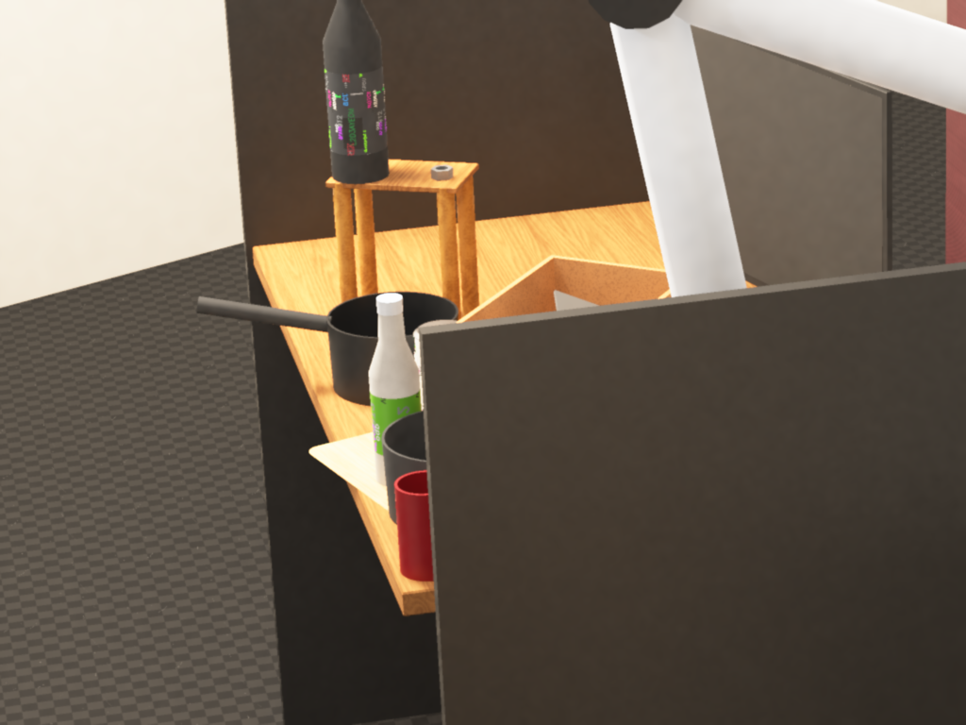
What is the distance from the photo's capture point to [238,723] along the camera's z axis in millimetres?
4970

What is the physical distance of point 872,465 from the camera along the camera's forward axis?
325.1cm

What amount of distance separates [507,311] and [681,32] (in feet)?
2.228

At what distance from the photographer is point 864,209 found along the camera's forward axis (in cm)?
387.3

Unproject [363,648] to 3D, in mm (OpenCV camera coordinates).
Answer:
(-184, 440, 4905)

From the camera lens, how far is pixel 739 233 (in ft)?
13.607

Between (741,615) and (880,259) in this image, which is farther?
(880,259)

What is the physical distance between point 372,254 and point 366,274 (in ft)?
0.095

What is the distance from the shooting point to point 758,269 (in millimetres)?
4123

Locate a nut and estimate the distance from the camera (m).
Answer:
(441, 173), 4.168 m

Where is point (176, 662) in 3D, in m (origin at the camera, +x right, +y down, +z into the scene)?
(-0.499, 0.488, 5.180)

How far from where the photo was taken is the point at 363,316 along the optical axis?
415.3 cm

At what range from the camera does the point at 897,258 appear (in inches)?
267.71

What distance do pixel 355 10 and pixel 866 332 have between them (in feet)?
3.773

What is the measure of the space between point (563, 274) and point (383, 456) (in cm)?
45.1

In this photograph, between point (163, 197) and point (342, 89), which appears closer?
point (342, 89)

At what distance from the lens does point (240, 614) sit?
5335 millimetres

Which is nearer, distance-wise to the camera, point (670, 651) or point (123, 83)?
point (670, 651)
